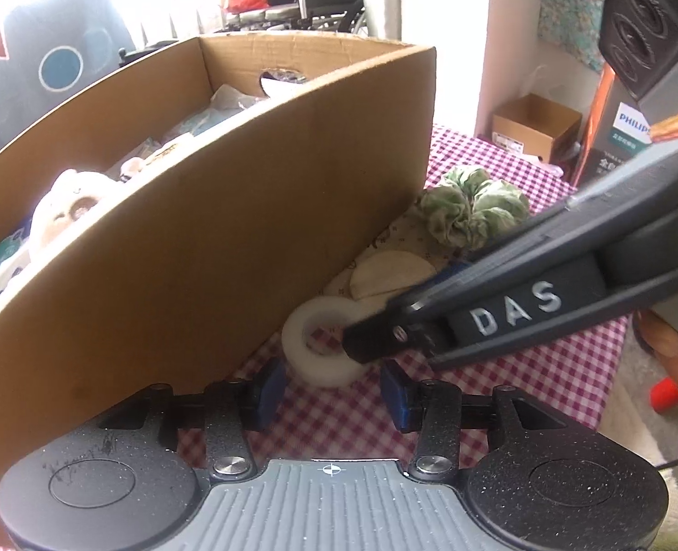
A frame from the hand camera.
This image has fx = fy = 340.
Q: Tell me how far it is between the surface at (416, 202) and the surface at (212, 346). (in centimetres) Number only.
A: 16.4
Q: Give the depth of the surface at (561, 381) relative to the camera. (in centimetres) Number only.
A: 14.8
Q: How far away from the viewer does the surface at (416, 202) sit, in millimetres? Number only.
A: 231
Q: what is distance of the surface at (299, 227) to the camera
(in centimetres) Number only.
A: 14.7
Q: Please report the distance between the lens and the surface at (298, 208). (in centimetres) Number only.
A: 14.0
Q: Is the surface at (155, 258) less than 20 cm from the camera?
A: Yes.
